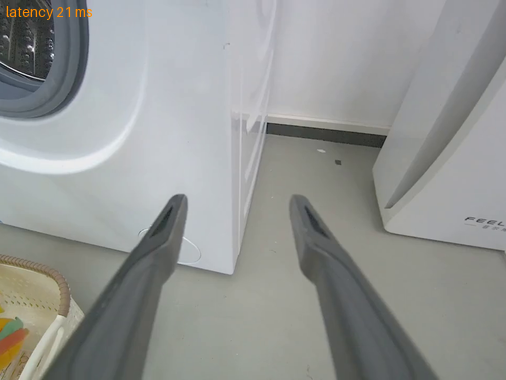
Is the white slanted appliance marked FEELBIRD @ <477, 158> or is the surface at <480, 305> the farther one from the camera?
The more distant is the surface at <480, 305>.
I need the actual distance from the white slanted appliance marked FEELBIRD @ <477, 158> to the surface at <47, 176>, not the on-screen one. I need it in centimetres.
63.9 centimetres or so.
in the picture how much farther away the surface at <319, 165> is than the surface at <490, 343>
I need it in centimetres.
The surface at <319, 165> sits 31.0 centimetres further back.
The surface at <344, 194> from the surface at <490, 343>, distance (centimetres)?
Straight line: 38.0 centimetres.
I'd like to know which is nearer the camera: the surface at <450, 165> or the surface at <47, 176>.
It's the surface at <47, 176>.
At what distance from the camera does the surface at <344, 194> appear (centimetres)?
It's about 67.9 centimetres away.
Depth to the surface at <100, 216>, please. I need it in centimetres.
It's 41.5 centimetres away.
